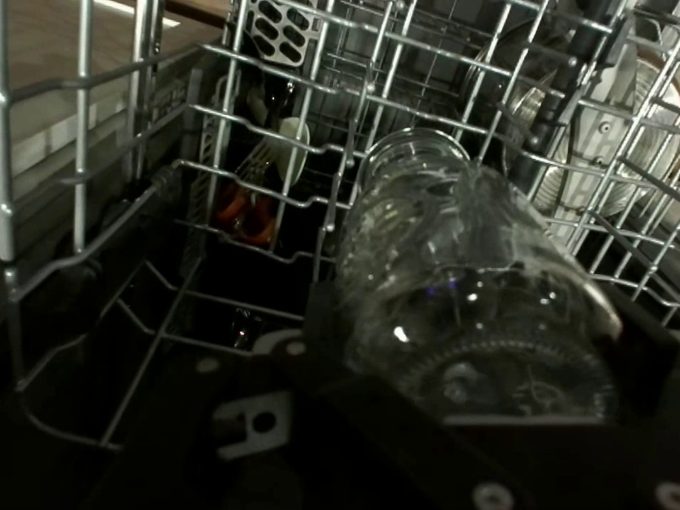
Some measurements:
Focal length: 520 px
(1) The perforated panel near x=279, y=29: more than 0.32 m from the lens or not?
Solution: yes
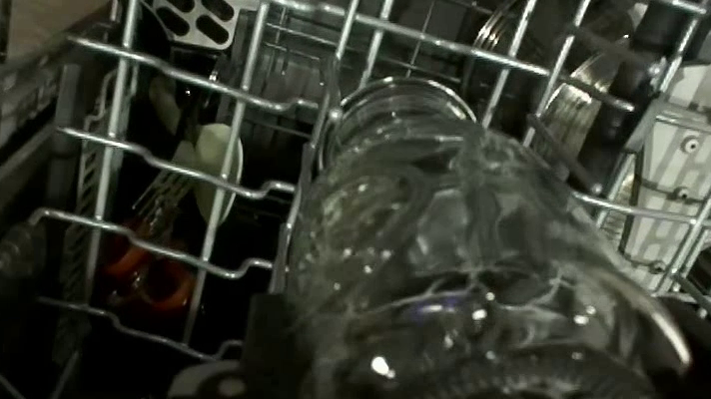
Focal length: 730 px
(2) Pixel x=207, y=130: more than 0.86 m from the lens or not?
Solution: no
